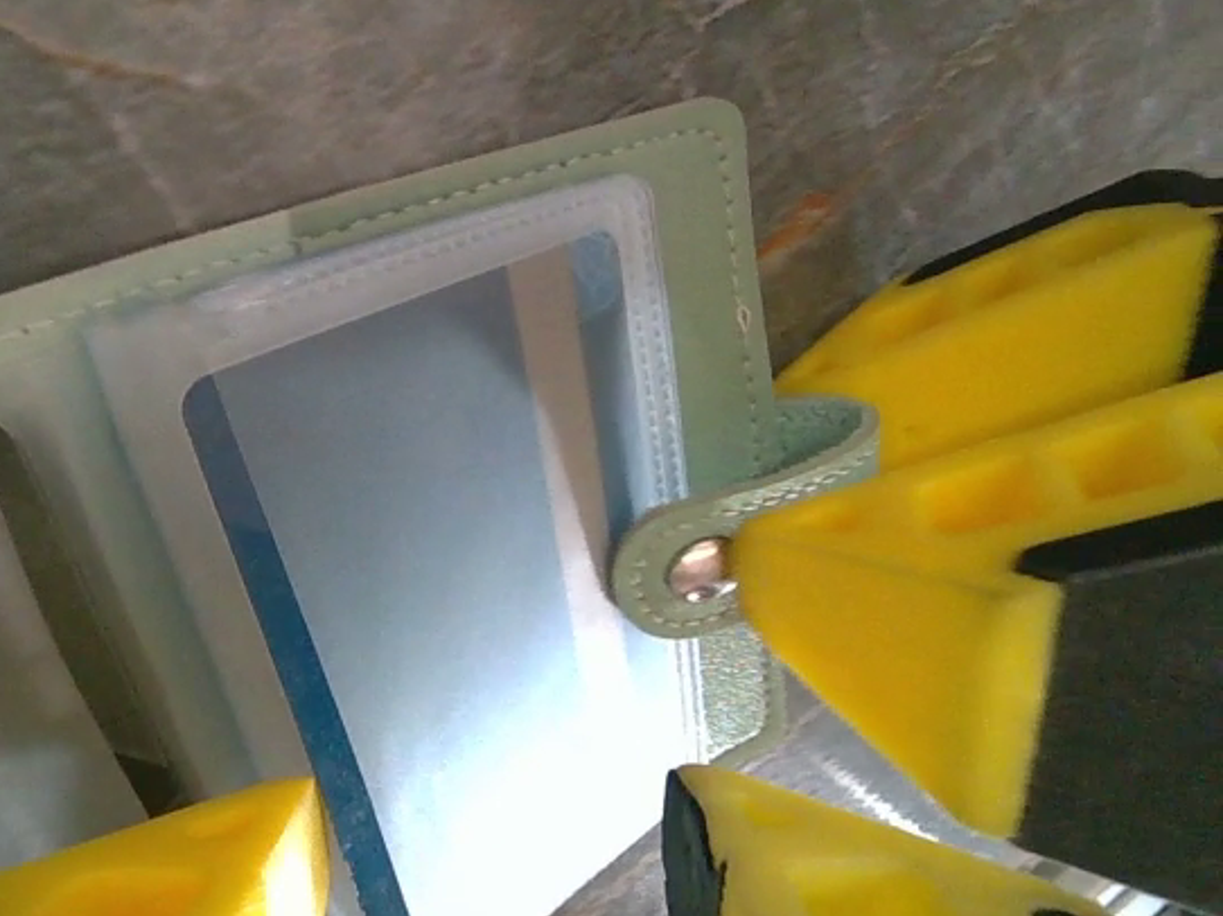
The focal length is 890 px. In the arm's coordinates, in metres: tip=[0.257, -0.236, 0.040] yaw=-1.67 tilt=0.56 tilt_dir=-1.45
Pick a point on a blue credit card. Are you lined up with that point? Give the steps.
Blue credit card: pixel (459, 621)
Going straight down, the gripper lands at: (430, 735)
Offset right in the image: about 0.006 m
Offset up in the image: about 0.014 m
Image right, in the arm's axes = (cos(yaw), sin(yaw)) = (cos(-1.67), sin(-1.67)) = (-0.099, -0.995)
Image up, in the arm's axes = (-sin(yaw), cos(yaw)) = (0.995, -0.099)
Move = offset right * image right + offset up * image up = 0.006 * (-0.099, -0.995) + 0.014 * (0.995, -0.099) = (0.013, -0.007) m
New position = tip + move = (0.257, -0.236) + (0.013, -0.007) = (0.270, -0.243) m
Length of the move = sqrt(0.013^2 + (-0.007)^2) = 0.015 m
Lined up (within 0.02 m)? 0.015 < 0.02, so yes
